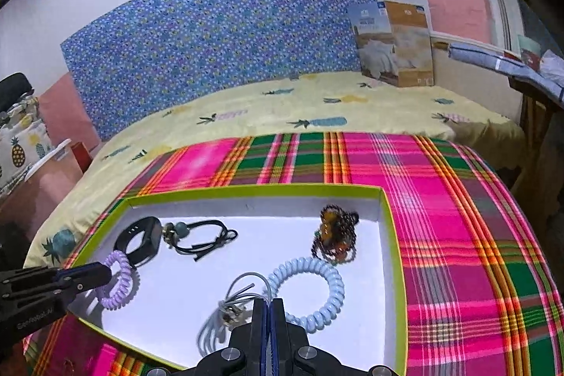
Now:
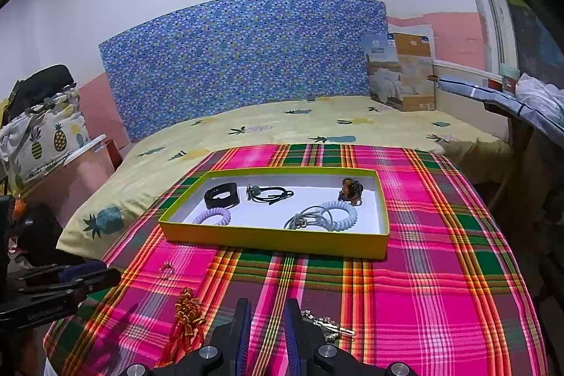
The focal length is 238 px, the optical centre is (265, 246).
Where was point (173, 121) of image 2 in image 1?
[143, 114]
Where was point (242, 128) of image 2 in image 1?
[213, 116]
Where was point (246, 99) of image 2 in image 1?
[221, 82]
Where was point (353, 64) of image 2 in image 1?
[340, 37]
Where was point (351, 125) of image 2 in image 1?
[340, 104]
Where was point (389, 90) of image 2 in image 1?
[382, 64]
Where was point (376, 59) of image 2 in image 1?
[366, 31]
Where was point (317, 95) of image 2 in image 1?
[300, 72]
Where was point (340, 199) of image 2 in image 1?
[317, 249]
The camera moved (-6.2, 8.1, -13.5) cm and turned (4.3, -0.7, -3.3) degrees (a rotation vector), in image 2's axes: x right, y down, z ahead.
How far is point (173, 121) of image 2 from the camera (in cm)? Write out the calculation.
Match in image 1: (143, 114)
Lens distortion: too large to triangulate
Depth by eye ≈ 132.2 cm
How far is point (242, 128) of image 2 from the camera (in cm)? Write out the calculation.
Match in image 1: (213, 116)
Lens distortion: too large to triangulate
Depth by eye ≈ 100.8 cm
